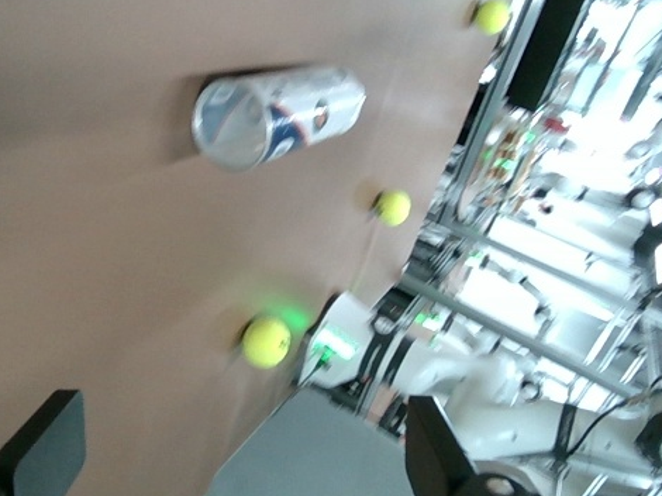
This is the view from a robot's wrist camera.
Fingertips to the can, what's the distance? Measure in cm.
31.4
